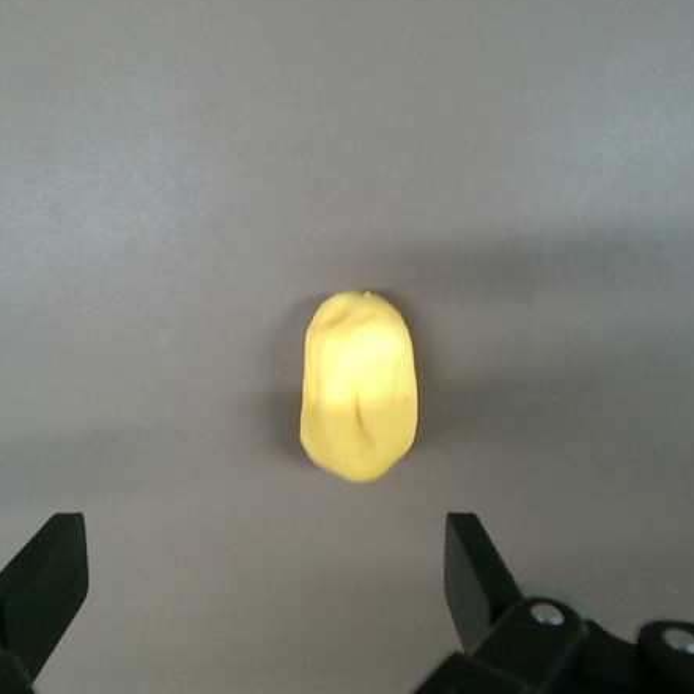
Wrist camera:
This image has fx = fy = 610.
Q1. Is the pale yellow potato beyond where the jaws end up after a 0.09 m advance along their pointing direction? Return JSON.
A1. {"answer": true}

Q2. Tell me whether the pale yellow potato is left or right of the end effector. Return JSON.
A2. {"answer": "right"}

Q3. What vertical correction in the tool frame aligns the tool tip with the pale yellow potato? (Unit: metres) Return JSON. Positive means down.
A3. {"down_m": -0.015}

